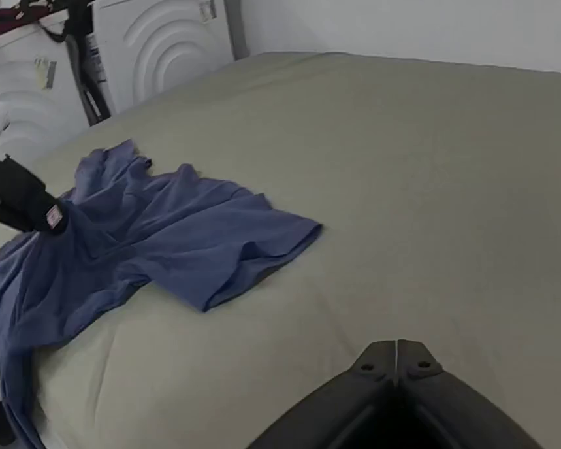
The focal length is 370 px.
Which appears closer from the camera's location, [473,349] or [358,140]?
[473,349]

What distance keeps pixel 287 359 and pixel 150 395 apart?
0.404ft

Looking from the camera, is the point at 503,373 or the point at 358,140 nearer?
the point at 503,373

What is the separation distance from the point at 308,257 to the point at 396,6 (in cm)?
99.4

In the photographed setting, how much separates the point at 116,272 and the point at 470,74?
2.753 ft

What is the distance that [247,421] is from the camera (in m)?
0.255

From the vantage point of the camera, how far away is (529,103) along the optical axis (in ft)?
1.874

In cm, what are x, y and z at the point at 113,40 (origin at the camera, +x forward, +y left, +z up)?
(100.8, 55.2, 52.8)

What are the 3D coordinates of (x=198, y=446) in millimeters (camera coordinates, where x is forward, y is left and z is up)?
(247, 70, -161)

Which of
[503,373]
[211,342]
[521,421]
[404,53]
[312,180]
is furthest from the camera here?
[404,53]

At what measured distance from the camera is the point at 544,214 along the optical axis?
0.334m

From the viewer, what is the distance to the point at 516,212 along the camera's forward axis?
0.351 metres

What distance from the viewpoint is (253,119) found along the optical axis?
28.33 inches

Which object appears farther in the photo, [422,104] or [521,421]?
[422,104]

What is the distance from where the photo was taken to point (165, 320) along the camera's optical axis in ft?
1.168

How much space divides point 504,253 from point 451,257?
5.4cm

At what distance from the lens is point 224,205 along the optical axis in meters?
0.456

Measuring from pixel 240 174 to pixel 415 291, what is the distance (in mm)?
325

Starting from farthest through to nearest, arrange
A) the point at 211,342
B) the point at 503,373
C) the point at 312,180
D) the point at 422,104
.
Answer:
the point at 422,104, the point at 312,180, the point at 211,342, the point at 503,373

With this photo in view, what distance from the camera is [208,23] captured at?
1259 mm

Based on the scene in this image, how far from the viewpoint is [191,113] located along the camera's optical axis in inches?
32.71

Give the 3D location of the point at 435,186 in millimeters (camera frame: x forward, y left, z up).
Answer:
(423, -188, 46)

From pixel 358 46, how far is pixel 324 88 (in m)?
0.494
